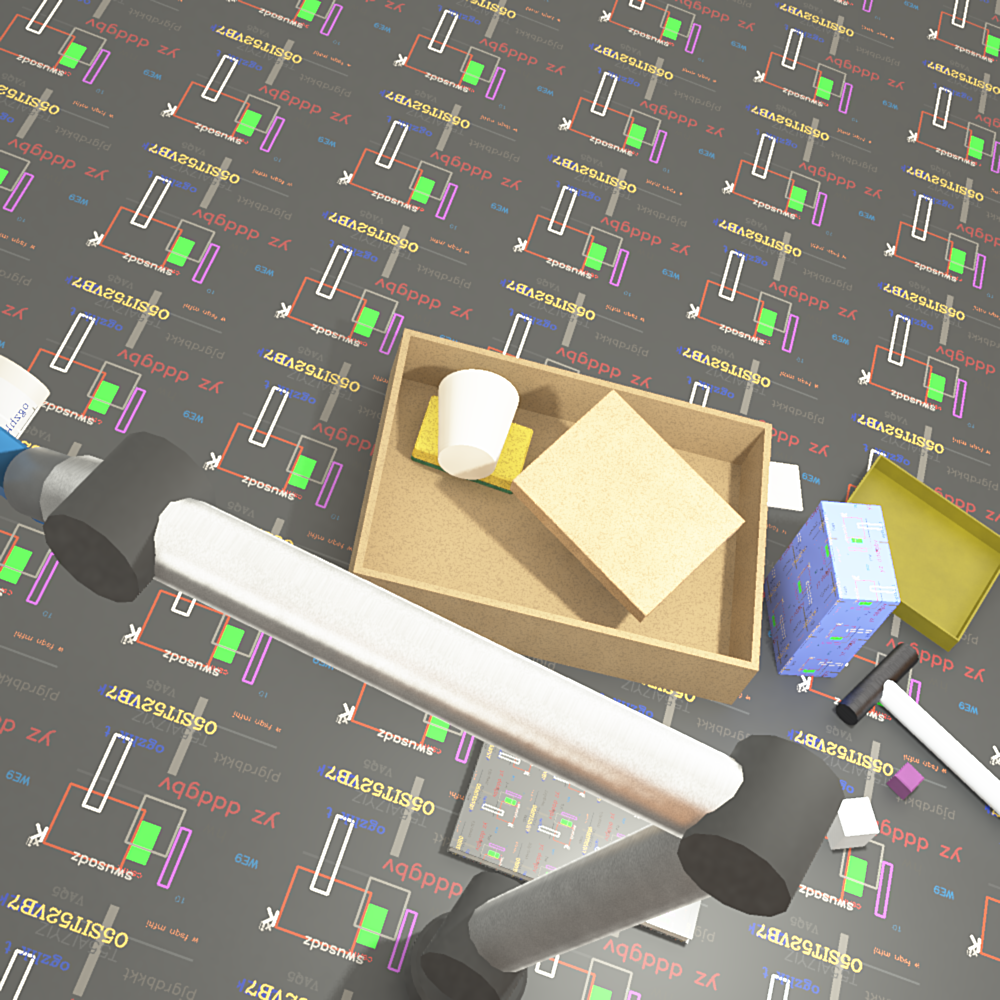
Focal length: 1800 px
| pixel (567, 61) depth | 7.3 feet. |
| pixel (915, 661) depth | 6.1 feet. |
| the hammer @ (916, 720) depth | 5.9 feet. |
| the tray @ (931, 552) depth | 6.4 feet. |
